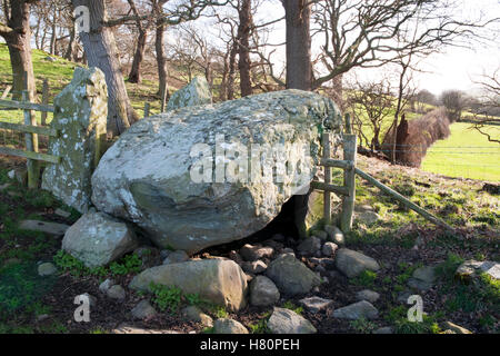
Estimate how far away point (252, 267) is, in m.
5.094
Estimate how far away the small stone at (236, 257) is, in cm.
531.4
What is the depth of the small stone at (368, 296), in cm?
464.8
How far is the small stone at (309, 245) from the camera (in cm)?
580.5
